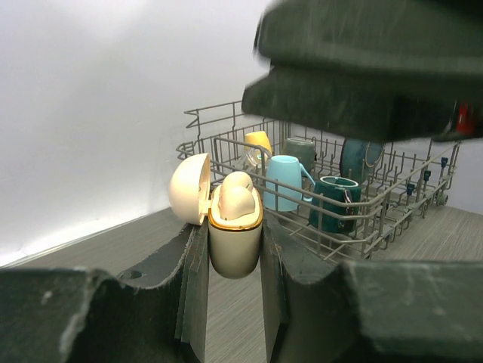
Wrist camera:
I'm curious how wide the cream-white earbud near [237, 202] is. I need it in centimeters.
1.4 cm
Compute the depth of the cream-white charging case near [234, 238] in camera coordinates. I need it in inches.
4.5 in
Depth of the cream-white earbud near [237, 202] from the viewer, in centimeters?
11.9 cm
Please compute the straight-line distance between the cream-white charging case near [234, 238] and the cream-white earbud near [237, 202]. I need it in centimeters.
1.4 cm
